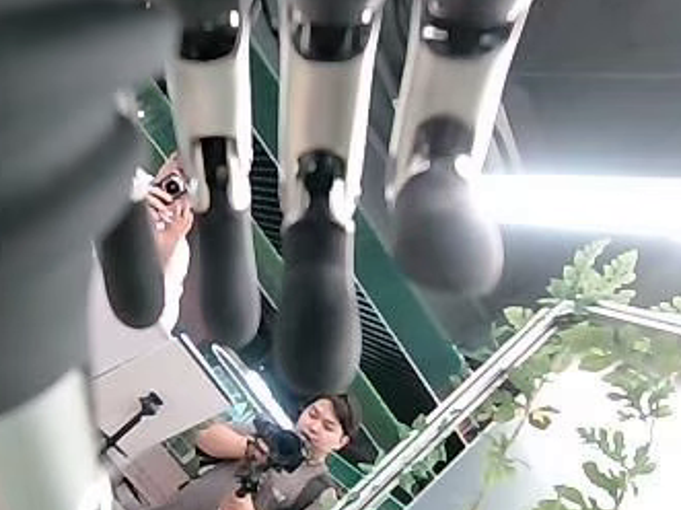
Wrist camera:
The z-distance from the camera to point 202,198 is 5.9 in.
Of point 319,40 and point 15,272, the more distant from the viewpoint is point 319,40.
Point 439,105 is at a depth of 4.9 in.
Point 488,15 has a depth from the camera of 4.3 in.
